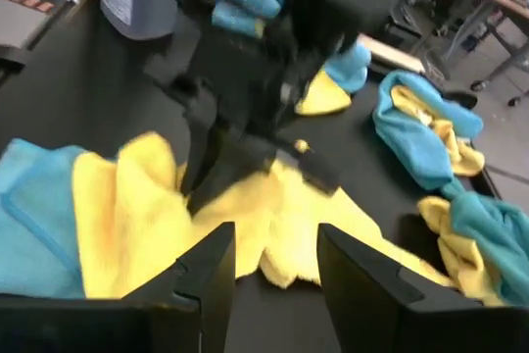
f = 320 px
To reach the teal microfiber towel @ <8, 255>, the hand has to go left.
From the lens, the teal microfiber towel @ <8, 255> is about 22.8 cm away.
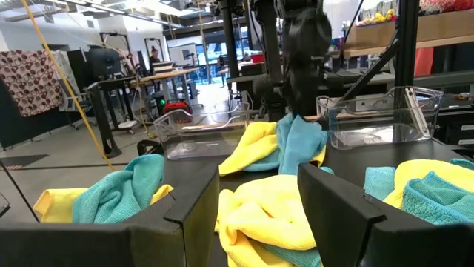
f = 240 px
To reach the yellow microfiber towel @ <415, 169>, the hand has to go right.
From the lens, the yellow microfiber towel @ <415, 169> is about 33.6 cm away.
